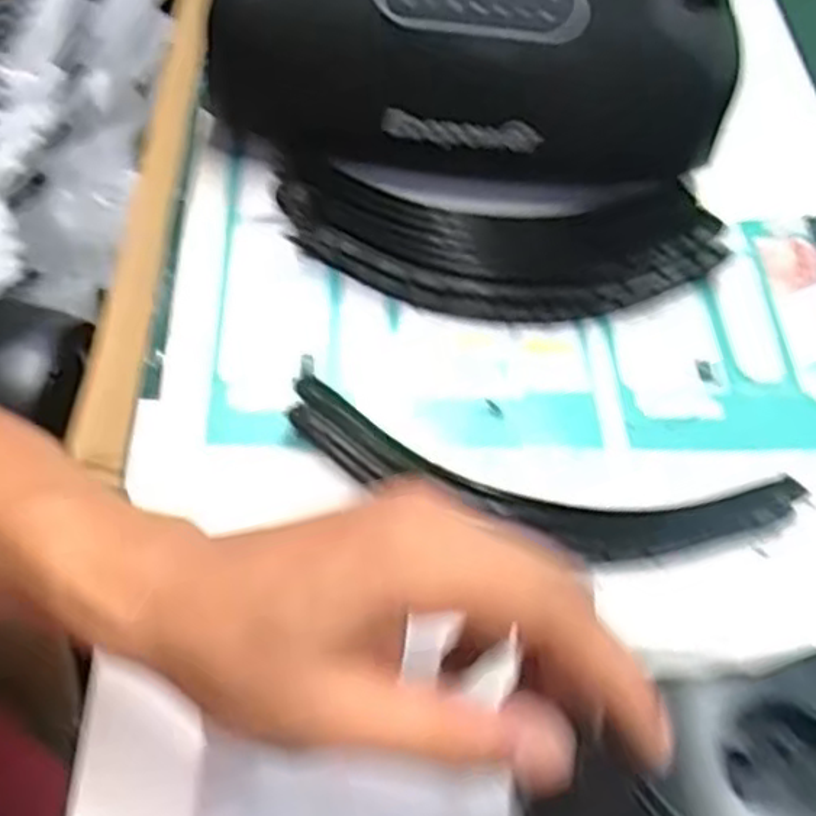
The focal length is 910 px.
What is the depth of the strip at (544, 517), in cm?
43.1
